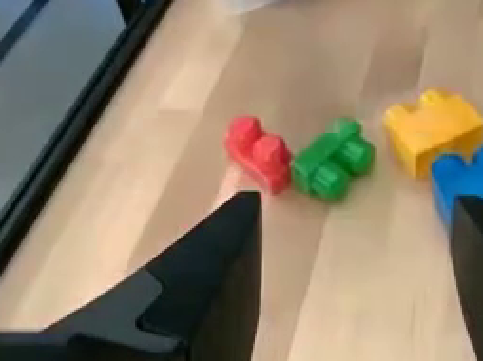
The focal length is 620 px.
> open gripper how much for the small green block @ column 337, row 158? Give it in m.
It measures about 0.043 m.
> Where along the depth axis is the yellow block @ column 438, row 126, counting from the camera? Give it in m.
Its depth is about 0.473 m.
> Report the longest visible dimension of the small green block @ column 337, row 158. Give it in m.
It's about 0.062 m long.
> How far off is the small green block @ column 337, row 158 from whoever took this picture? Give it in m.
Roughly 0.485 m.
